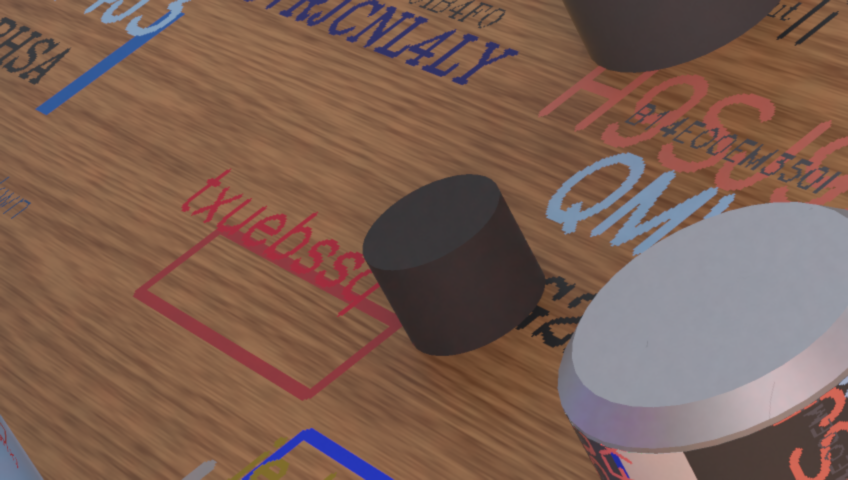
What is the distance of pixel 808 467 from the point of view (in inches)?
16.03

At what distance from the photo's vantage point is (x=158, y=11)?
95.2 centimetres

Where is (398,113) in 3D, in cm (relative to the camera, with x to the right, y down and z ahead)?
(-0.7, -3.5, 82.0)

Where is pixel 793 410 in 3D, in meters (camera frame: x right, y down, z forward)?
(0.050, 0.023, 0.403)

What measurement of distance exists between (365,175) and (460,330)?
4.25 inches

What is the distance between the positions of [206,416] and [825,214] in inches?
12.93

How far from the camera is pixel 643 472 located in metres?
0.414

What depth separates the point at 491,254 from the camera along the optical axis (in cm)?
69.6

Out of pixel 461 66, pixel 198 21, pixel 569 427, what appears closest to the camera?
pixel 569 427

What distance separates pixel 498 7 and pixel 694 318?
43.0cm

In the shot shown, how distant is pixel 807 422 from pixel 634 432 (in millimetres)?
24

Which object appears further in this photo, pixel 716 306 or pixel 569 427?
pixel 569 427

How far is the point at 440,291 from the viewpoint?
696mm

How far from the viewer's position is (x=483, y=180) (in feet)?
2.334

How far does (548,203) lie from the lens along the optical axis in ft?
2.442

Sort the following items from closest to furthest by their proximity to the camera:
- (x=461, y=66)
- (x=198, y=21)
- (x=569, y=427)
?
1. (x=569, y=427)
2. (x=461, y=66)
3. (x=198, y=21)

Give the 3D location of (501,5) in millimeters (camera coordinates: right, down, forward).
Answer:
(22, -67, 846)

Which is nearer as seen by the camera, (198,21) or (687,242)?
(687,242)

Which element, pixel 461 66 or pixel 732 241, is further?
pixel 461 66

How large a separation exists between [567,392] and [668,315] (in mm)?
18

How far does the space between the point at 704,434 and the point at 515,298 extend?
29.8cm

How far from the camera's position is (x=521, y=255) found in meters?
0.705

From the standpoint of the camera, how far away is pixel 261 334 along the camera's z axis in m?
0.755
